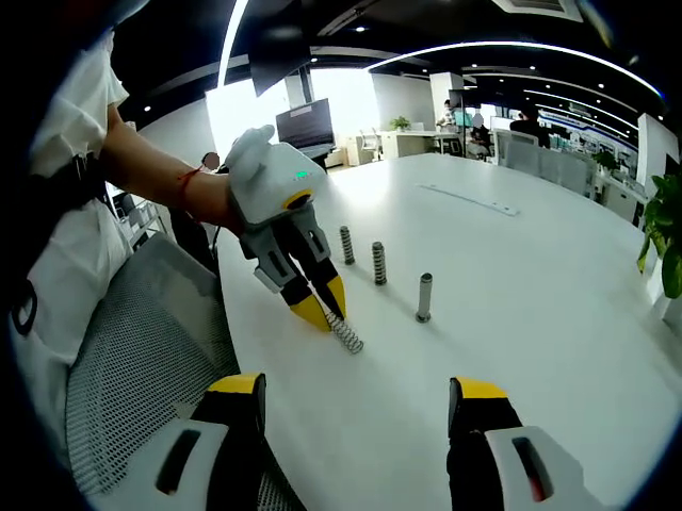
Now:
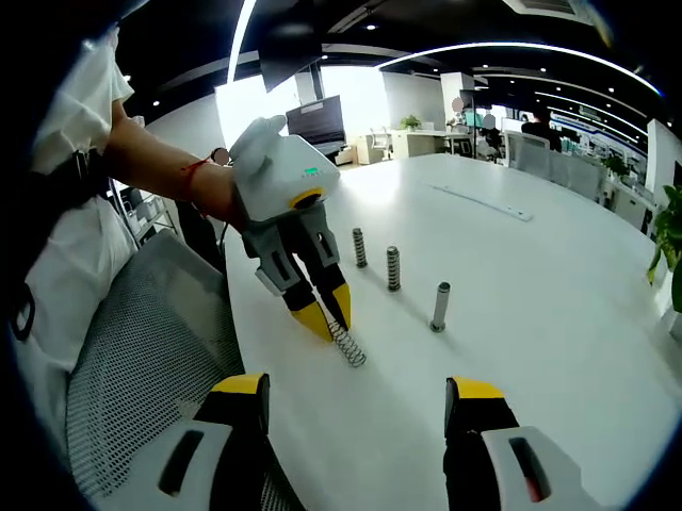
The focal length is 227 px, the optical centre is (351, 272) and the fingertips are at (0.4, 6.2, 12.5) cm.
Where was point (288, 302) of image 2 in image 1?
[286, 297]
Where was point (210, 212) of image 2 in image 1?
[205, 218]
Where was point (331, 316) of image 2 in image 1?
[328, 308]
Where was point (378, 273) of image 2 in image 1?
[365, 268]
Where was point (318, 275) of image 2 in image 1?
[312, 270]
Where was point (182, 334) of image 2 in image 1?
[178, 334]
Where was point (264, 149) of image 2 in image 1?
[258, 157]
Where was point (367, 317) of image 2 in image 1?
[357, 310]
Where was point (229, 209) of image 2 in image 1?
[225, 213]
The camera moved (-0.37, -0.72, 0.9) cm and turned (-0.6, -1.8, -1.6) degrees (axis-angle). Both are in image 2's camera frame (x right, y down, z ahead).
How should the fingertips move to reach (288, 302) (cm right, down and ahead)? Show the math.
Same point in image 1: (286, 297)
Lens distortion: small
Corrected for the turn = (286, 297) rotated by (0.6, 1.8, 1.6) degrees = (293, 293)
Shift in y = 293 - 302 = -9 px, too small to triangulate
Depth by eye ≈ 19.5 cm
Right of the camera ≈ -5.6 cm
Down from the camera ≈ 2.7 cm
From the fingertips = (right, down, depth) - fingertips = (-5.6, 2.7, 19.5) - (0.4, 6.2, 12.5) = (-6.0, -3.5, 7.0) cm
Would closing now pinch that exact spot? no
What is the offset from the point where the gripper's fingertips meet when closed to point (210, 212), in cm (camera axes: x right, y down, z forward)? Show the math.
Same point in image 1: (205, 218)
Lens distortion: too large to triangulate
Depth by eye ≈ 18.5 cm
Right of the camera ≈ -13.8 cm
Down from the camera ≈ -5.9 cm
From the fingertips = (right, down, depth) - fingertips = (-13.8, -5.9, 18.5) - (0.4, 6.2, 12.5) = (-14.2, -12.1, 6.0) cm
Would closing now pinch that exact spot? no
